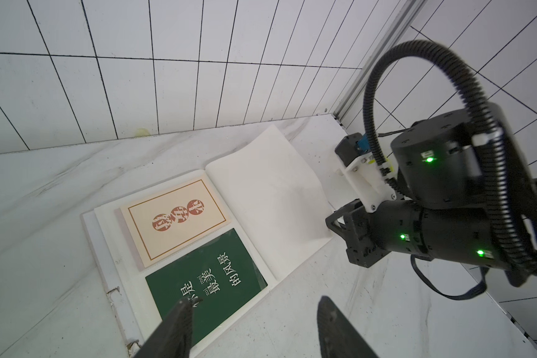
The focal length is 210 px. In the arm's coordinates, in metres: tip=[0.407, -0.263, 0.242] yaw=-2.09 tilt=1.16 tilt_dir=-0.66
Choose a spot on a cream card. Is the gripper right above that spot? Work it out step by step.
Cream card: pixel (172, 219)
Spot straight below the gripper: (195, 342)
Error right in the image ≈ -0.058 m
Error up in the image ≈ 0.149 m
Image right, in the arm's axes = (cos(yaw), sin(yaw)) = (cos(-2.09), sin(-2.09)) = (-0.496, -0.868)
Image up, in the arm's axes = (-sin(yaw), cos(yaw)) = (0.868, -0.496)
Move = error right · image right + error up · image up = -0.058 · (-0.496, -0.868) + 0.149 · (0.868, -0.496) = (0.158, -0.024) m
Goal = tip + move = (0.407, -0.263) + (0.158, -0.024) = (0.565, -0.287) m
Distance to move = √(0.158² + (-0.024)²) = 0.160 m
Lined up (within 0.02 m)? 0.160 ≥ 0.02, so no
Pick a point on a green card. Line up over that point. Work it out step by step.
Green card: pixel (208, 284)
Spot straight below the gripper: (195, 342)
Error right in the image ≈ 0.009 m
Error up in the image ≈ 0.063 m
Image right, in the arm's axes = (cos(yaw), sin(yaw)) = (cos(-2.09), sin(-2.09)) = (-0.496, -0.868)
Image up, in the arm's axes = (-sin(yaw), cos(yaw)) = (0.868, -0.496)
Move = error right · image right + error up · image up = 0.009 · (-0.496, -0.868) + 0.063 · (0.868, -0.496) = (0.050, -0.039) m
Goal = tip + move = (0.407, -0.263) + (0.050, -0.039) = (0.457, -0.302) m
Distance to move = √(0.050² + (-0.039)²) = 0.063 m
Already lined up (within 0.02 m)? 0.063 ≥ 0.02, so no
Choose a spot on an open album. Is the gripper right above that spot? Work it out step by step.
Open album: pixel (270, 200)
Spot straight below the gripper: (195, 342)
Error right in the image ≈ 0.111 m
Error up in the image ≈ 0.214 m
Image right, in the arm's axes = (cos(yaw), sin(yaw)) = (cos(-2.09), sin(-2.09)) = (-0.496, -0.868)
Image up, in the arm's axes = (-sin(yaw), cos(yaw)) = (0.868, -0.496)
Move = error right · image right + error up · image up = 0.111 · (-0.496, -0.868) + 0.214 · (0.868, -0.496) = (0.131, -0.202) m
Goal = tip + move = (0.407, -0.263) + (0.131, -0.202) = (0.538, -0.465) m
Distance to move = √(0.131² + (-0.202)²) = 0.241 m
Lined up (within 0.02 m)? 0.241 ≥ 0.02, so no
